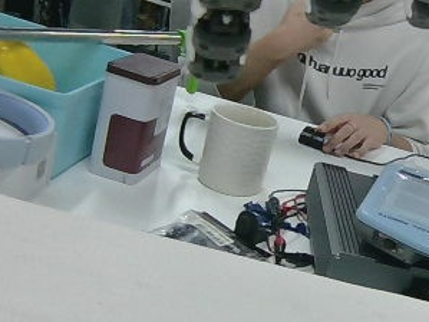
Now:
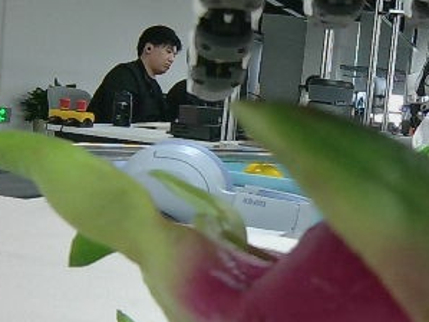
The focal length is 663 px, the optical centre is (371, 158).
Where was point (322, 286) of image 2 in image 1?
out of view
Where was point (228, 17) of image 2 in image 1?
on the gripper
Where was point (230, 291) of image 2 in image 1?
out of view
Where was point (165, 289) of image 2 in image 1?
out of view
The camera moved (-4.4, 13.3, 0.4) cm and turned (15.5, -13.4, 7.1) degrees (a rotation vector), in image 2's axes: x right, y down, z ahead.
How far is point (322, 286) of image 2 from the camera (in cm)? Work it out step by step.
Same point in image 1: out of view, so can't triangulate
Depth ≈ 10.4 cm
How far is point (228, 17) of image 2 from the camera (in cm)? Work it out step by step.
Same point in image 1: it moves with the camera, so can't triangulate
Depth ≈ 15.8 cm
